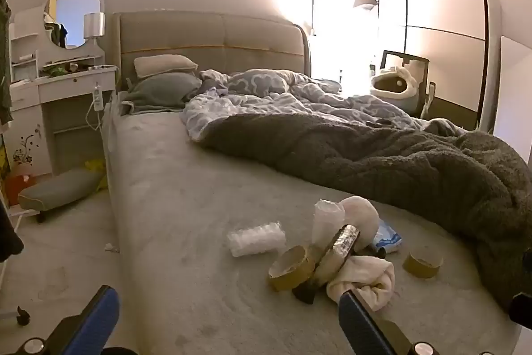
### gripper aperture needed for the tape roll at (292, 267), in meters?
0.048m

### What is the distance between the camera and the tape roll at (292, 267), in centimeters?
26.6cm

